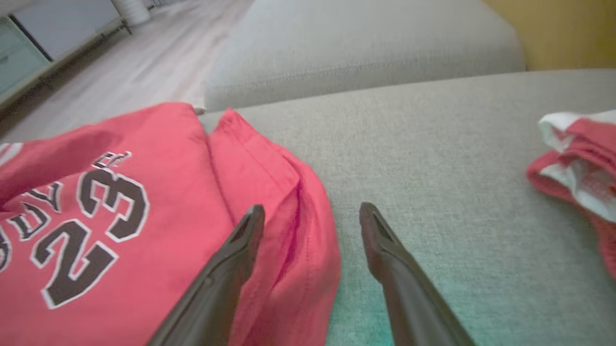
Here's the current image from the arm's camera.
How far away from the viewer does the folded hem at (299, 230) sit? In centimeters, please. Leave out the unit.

13.3

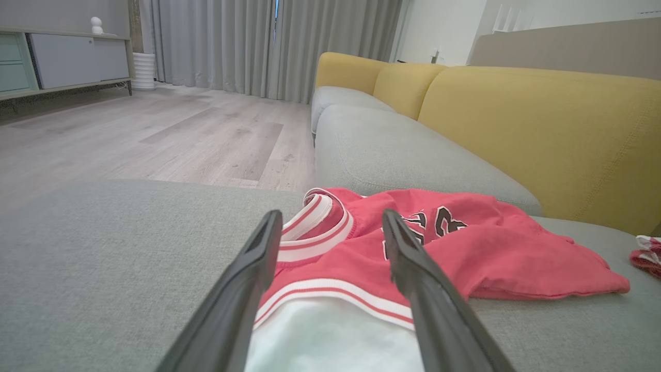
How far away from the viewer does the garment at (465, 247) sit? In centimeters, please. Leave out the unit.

24.3

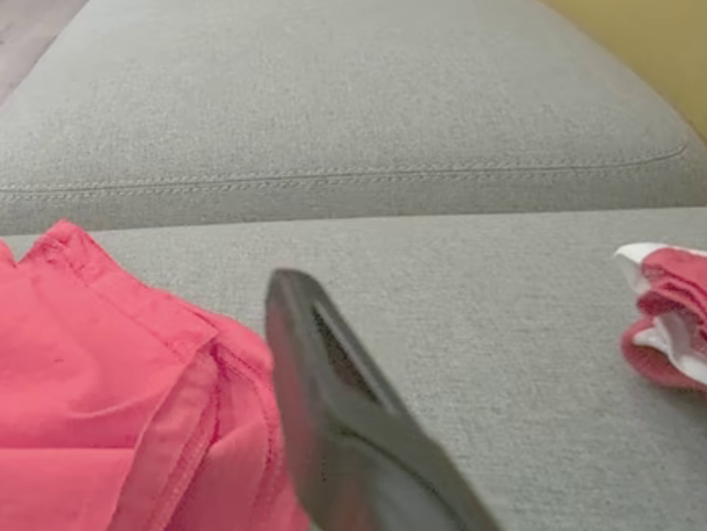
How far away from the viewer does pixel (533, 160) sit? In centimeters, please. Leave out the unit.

58.7

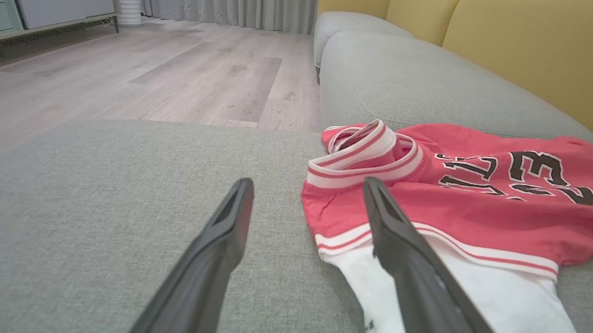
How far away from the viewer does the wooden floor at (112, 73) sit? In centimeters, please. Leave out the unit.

155.3

